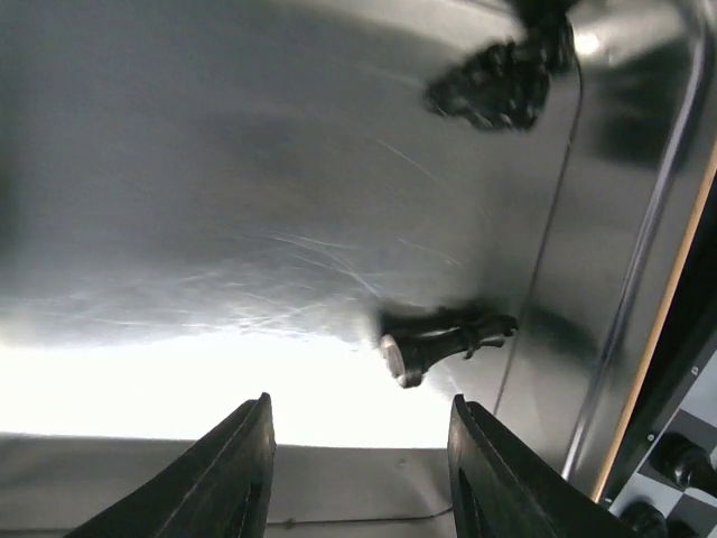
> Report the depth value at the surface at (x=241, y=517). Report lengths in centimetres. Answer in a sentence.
The distance from the camera to the surface at (x=241, y=517) is 7.8 cm.
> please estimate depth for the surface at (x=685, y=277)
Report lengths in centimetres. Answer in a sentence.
The camera sees the surface at (x=685, y=277) at a depth of 17.8 cm.
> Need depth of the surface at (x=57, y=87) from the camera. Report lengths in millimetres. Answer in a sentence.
From the lens, the surface at (x=57, y=87) is about 111 mm away.
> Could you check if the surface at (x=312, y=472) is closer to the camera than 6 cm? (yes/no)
no
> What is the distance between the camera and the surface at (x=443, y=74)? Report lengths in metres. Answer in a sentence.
The surface at (x=443, y=74) is at a depth of 0.132 m.
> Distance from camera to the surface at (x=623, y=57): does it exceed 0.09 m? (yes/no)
yes
